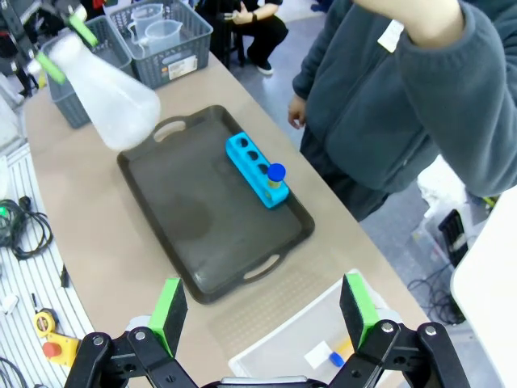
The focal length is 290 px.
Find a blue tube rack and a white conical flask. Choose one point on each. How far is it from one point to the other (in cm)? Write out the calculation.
Blue tube rack: at (246, 157), depth ≈ 61.9 cm
White conical flask: at (121, 105), depth ≈ 27.0 cm
Offset across the image ≈ 11.6 cm
Depth offset = 61.9 - 27.0 = 34.9 cm
Total distance = √(offset across the image² + depth offset²) = √(11.6² + 34.9²) = 36.8 cm
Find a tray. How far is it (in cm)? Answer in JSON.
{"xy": [216, 232], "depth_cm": 59.0}
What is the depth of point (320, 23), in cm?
245.7
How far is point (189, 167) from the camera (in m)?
0.640
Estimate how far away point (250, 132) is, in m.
0.700
